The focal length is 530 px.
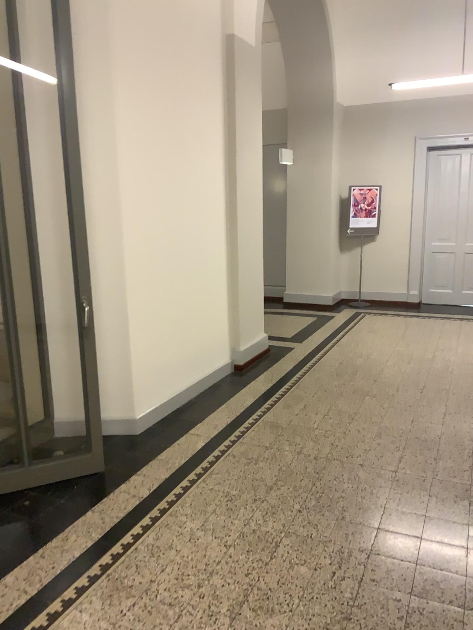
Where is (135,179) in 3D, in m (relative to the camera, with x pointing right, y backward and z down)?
(-0.66, -3.46, -0.84)

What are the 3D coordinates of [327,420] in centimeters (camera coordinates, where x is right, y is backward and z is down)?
(66, -379, 81)

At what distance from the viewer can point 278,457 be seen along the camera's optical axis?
10.7 ft

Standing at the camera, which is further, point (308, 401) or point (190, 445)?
point (308, 401)

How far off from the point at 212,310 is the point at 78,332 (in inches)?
76.1

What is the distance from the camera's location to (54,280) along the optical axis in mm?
3156

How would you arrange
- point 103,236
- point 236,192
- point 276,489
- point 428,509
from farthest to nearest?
point 236,192
point 103,236
point 276,489
point 428,509

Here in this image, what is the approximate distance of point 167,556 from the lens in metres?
2.37

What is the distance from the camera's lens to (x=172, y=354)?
4.09 meters

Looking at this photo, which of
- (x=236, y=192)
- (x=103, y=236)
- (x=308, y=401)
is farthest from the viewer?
(x=236, y=192)

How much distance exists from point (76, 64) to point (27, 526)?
262cm

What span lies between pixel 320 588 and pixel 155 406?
2045 millimetres

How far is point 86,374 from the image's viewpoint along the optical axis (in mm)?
3004

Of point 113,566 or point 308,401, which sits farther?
point 308,401

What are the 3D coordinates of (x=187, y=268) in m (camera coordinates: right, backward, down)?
(-0.39, -4.25, -0.32)

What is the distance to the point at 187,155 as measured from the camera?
4113 millimetres

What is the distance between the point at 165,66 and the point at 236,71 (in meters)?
1.19

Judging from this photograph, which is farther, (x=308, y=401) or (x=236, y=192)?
(x=236, y=192)

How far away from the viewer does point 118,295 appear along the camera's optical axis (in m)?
3.53

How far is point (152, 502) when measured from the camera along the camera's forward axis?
2771mm

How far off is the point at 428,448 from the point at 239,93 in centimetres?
338

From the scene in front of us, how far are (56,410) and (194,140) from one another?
231 cm

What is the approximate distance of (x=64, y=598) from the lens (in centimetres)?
213
